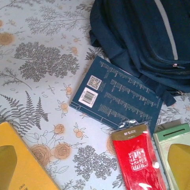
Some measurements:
the spot at pixel column 71, row 164/the spot at pixel column 143, row 99 closer to camera:
spot at pixel column 71, row 164
viewer distance to the small blue book at pixel column 116, row 97 (inches):
12.9
distance from camera to the spot at pixel column 110, row 175 (inches):
11.4
depth at the spot at pixel column 19, row 80 (inches):
11.4
the small blue book at pixel column 116, row 97 to the spot at pixel column 110, row 175 dist (inches):
6.0
the spot at pixel column 51, row 125 distance from lens (inches):
11.1
the spot at pixel column 25, row 37 range from camera (inches):
12.5
